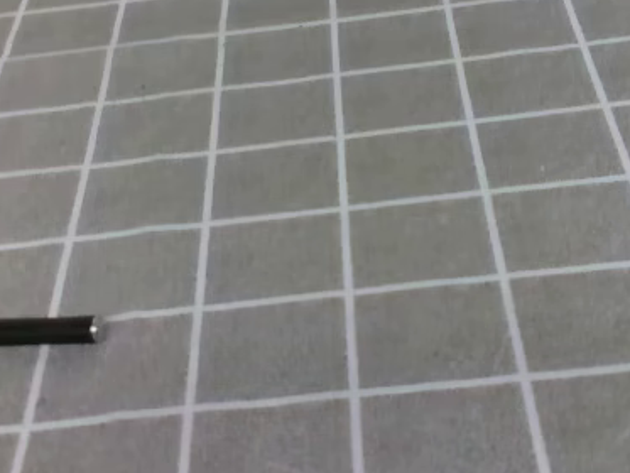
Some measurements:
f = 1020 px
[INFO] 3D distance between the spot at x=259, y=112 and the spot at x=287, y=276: 0.08 m.
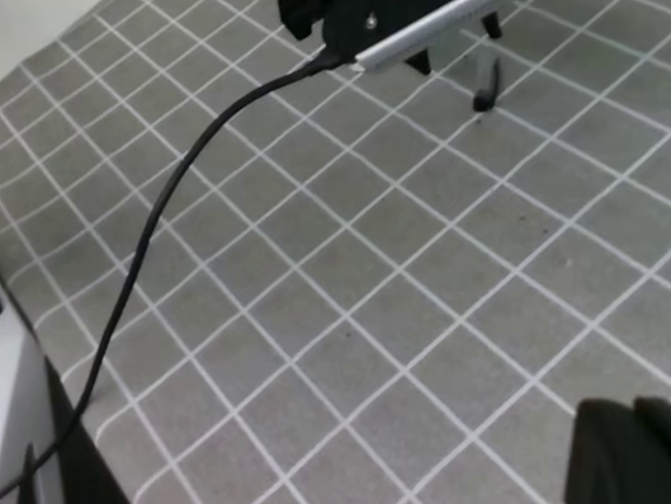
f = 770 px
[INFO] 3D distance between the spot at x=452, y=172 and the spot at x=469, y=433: 0.14 m.
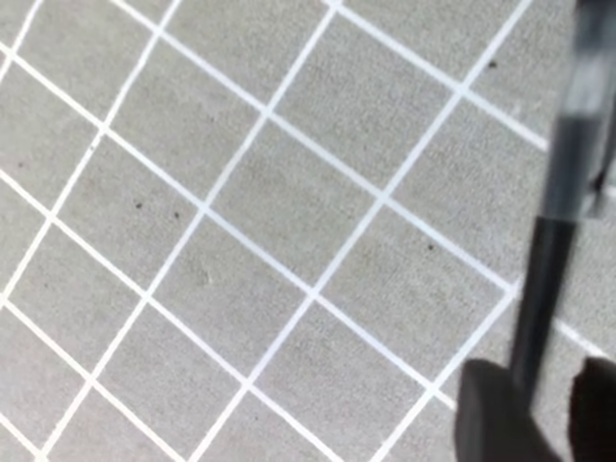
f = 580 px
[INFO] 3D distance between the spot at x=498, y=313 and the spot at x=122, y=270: 0.13 m.
